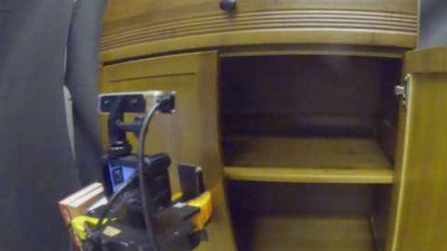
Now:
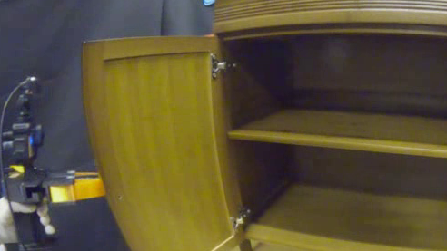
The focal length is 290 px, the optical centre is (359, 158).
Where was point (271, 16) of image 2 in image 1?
[152, 44]
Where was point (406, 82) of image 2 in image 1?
[299, 102]
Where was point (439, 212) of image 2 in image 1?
[345, 234]
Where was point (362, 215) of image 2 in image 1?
[265, 241]
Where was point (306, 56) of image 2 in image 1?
hidden
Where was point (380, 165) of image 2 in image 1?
[279, 188]
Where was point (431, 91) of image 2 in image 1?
[324, 109]
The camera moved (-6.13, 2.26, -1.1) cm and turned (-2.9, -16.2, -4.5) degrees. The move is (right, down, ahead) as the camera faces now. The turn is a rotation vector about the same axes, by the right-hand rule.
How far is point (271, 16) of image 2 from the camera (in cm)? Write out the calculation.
Same point in image 1: (152, 44)
Lens distortion: too large to triangulate
Depth ~ 43.4 cm
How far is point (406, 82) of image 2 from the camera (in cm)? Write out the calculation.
Same point in image 1: (299, 102)
Lens distortion: too large to triangulate
Depth ~ 77.0 cm
